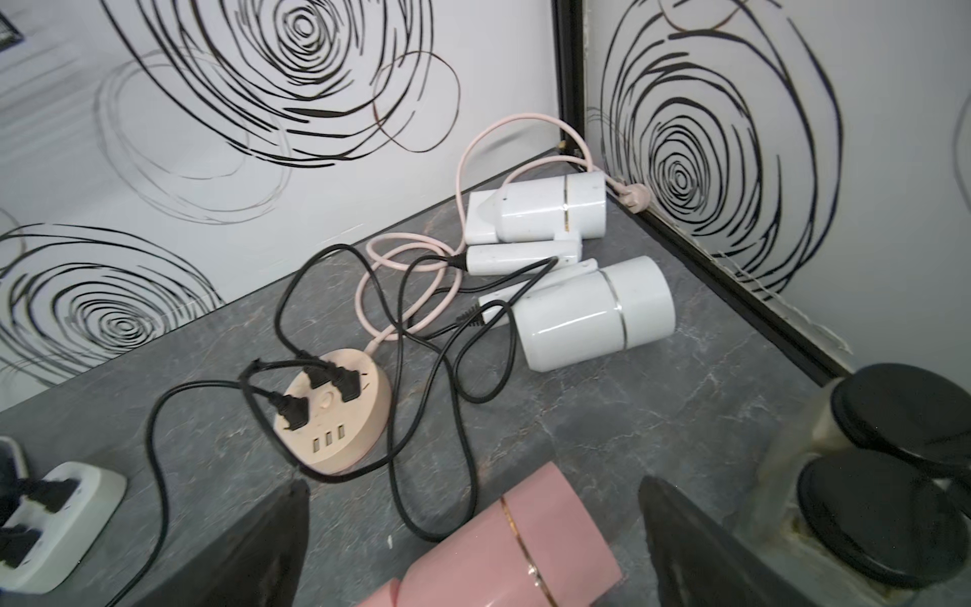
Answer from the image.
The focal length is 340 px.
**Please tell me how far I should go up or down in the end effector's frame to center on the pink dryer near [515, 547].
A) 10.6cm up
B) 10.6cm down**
B) 10.6cm down

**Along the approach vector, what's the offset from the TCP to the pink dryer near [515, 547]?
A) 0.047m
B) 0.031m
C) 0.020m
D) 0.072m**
A) 0.047m

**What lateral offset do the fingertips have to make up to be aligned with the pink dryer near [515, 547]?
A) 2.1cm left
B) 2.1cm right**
B) 2.1cm right

